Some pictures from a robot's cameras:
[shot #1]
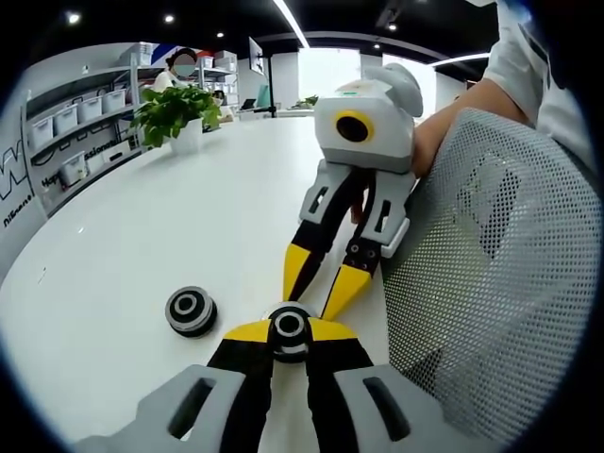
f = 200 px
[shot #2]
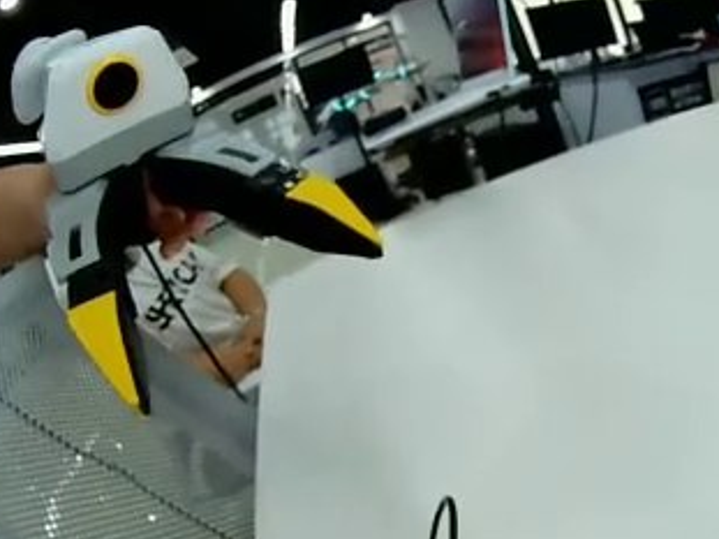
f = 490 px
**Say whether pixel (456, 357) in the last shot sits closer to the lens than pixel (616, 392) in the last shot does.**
no

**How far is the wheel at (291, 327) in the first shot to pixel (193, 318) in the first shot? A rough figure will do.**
about 71 mm

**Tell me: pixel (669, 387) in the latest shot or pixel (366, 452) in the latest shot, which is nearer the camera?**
pixel (669, 387) in the latest shot

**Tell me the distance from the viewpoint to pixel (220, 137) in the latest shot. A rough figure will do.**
about 237 mm

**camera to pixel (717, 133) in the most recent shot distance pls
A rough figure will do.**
about 476 mm

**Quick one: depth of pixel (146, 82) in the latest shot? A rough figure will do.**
about 206 mm

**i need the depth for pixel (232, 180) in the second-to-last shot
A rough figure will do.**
about 365 mm

